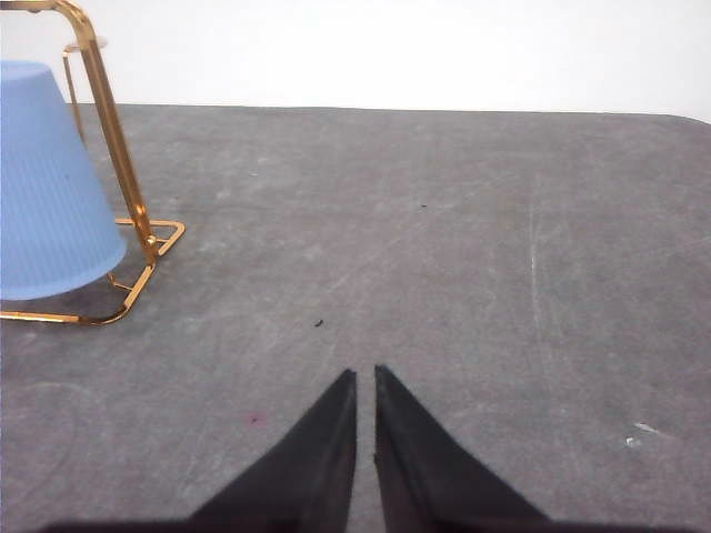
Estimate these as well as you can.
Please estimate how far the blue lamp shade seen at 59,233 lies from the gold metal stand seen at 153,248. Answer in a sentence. Measured point to point, the blue lamp shade seen at 59,233 and the gold metal stand seen at 153,248 are 9.4 cm apart.
